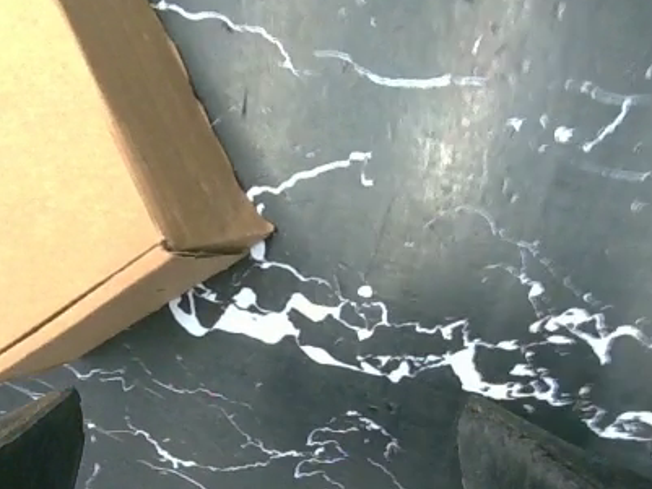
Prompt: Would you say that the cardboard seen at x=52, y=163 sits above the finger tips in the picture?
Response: yes

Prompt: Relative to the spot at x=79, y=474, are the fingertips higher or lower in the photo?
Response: higher

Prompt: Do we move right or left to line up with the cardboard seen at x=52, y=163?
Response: left

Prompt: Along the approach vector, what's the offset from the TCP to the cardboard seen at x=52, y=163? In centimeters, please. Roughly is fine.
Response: 7

